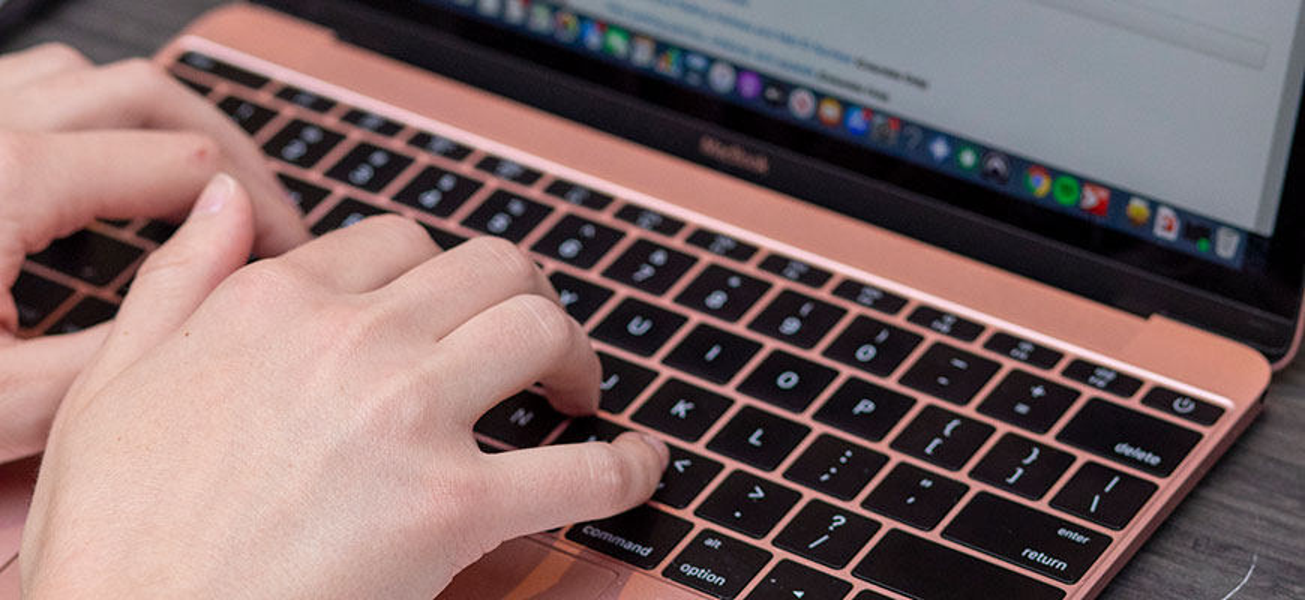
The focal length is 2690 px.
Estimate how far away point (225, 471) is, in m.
0.471
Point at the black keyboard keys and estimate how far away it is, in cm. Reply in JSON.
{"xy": [1130, 437], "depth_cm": 51.9}
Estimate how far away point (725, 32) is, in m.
0.565
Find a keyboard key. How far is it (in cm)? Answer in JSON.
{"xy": [1026, 537], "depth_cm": 50.3}
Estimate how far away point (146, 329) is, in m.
0.507
